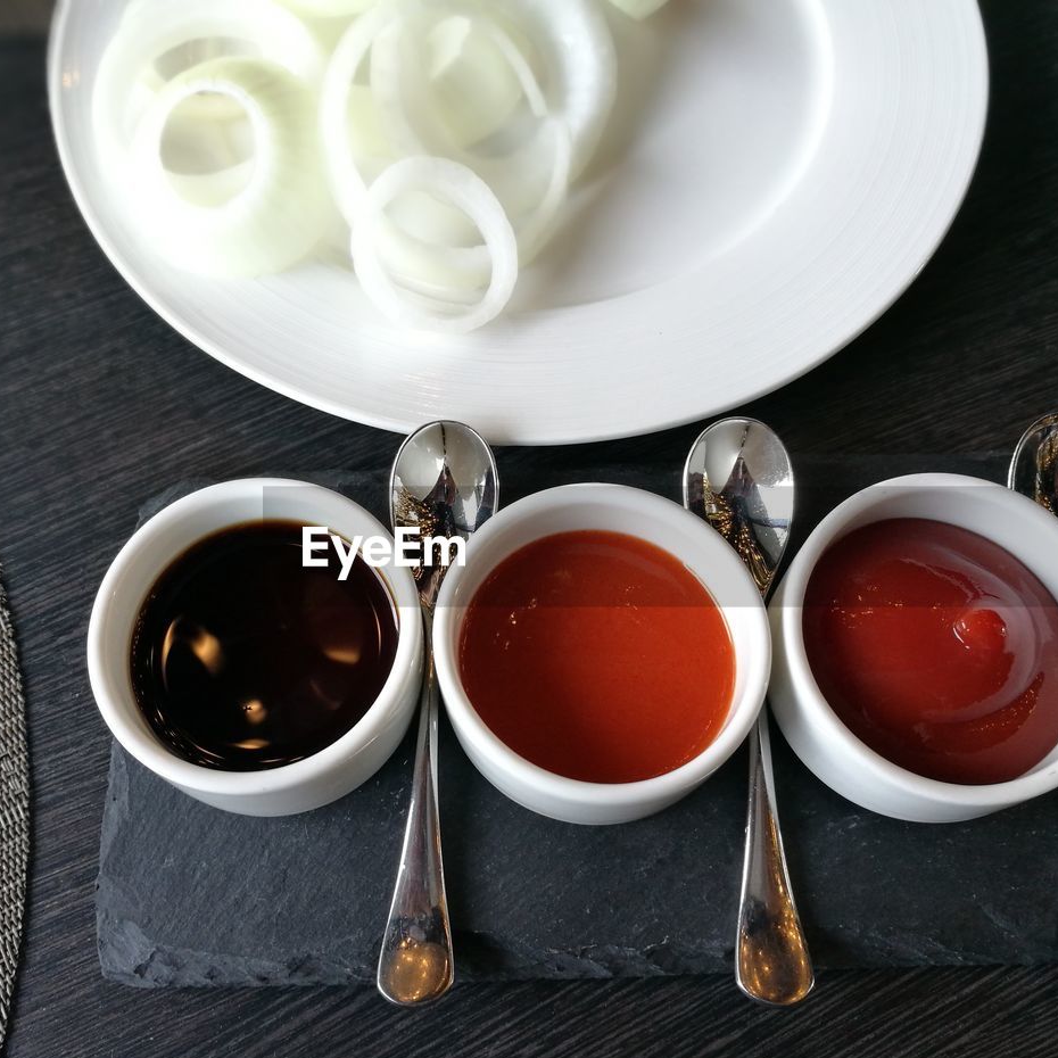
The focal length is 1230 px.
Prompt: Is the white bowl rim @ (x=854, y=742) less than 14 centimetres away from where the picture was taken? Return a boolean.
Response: False

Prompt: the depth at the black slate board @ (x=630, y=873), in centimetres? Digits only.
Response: 27.4

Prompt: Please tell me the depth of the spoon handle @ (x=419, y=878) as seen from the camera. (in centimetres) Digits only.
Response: 26.6

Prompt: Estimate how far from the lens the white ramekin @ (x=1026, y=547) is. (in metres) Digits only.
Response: 0.269

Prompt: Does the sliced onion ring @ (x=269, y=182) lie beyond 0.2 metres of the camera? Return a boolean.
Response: True

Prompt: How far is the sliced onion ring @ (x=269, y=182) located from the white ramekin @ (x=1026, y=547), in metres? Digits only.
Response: 0.199

